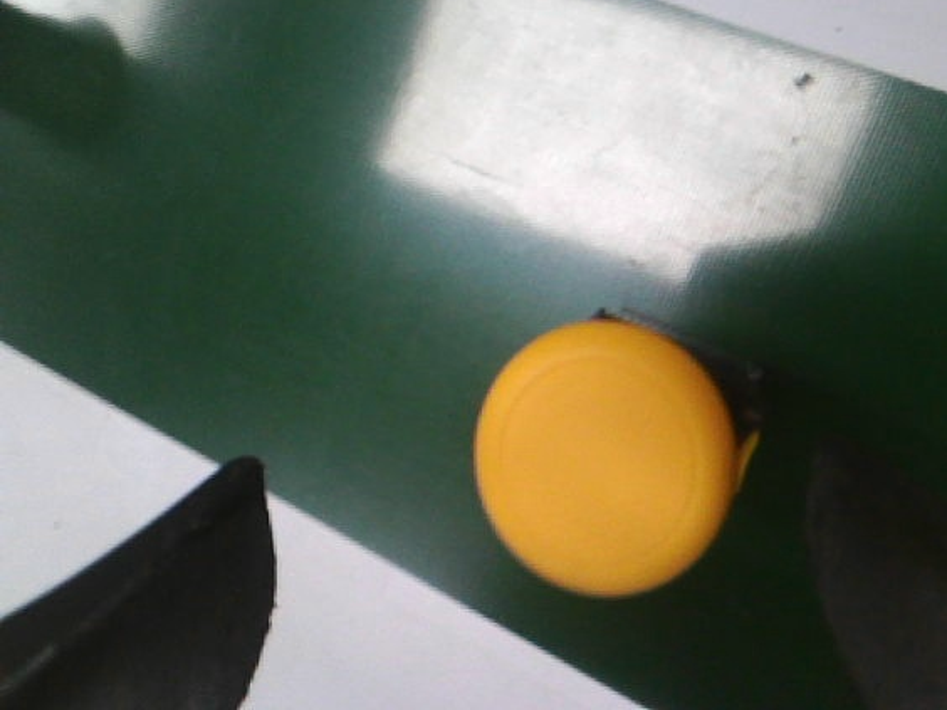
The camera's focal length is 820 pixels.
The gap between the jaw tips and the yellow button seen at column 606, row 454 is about 1.1 cm.
